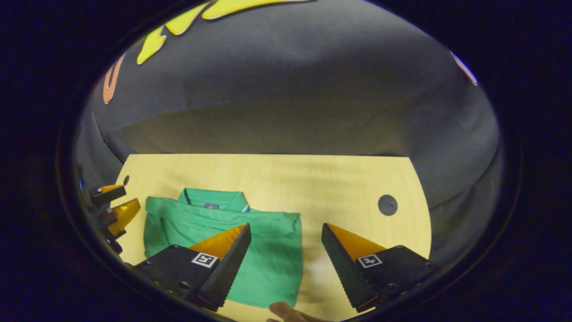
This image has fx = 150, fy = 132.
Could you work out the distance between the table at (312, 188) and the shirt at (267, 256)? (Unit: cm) 17.5 centimetres
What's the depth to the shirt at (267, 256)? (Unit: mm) 192 millimetres
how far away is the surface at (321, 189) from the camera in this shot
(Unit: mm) 281 millimetres
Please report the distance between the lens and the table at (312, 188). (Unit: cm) 28.5 centimetres
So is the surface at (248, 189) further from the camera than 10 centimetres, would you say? yes
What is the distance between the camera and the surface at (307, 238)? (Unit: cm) 21.8 centimetres
